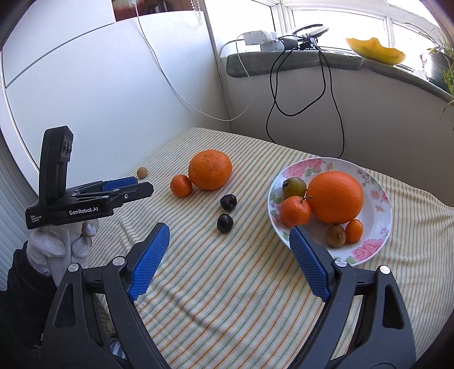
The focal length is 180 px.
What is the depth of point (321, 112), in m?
0.404
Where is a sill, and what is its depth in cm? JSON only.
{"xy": [283, 61], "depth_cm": 36.3}
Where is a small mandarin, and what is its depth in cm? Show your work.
Pixel: (181, 185)
Endpoints: (181, 174), (181, 197)
Apparent size = 197 - 174 = 23 px
Actual size: about 3.9 cm
Depth = focal length * actual size / apparent size = 180 * 3.9 / 23 = 30.5 cm
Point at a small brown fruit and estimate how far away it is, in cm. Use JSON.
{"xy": [142, 172], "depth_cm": 36.0}
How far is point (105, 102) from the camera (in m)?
0.296
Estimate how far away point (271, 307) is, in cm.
13.9
